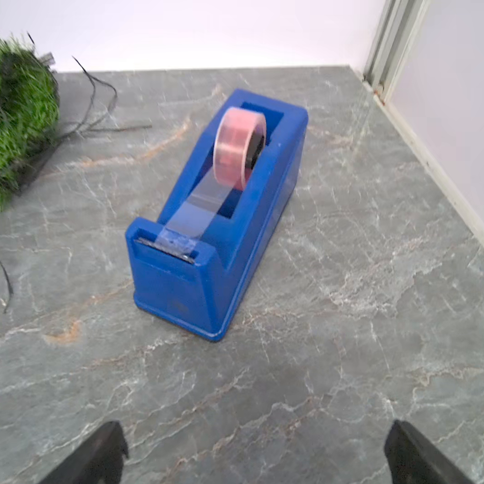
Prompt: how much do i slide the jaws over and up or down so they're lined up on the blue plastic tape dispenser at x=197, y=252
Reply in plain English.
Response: Needs 0.027 m to the left and 0.029 m up to point at the blue plastic tape dispenser at x=197, y=252.

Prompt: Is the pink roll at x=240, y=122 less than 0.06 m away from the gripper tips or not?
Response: no

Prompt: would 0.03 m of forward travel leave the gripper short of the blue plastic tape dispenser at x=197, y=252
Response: yes

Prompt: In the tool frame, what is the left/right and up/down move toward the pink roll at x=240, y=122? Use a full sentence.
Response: Move the gripper 0.009 m to the left and 0.078 m up.

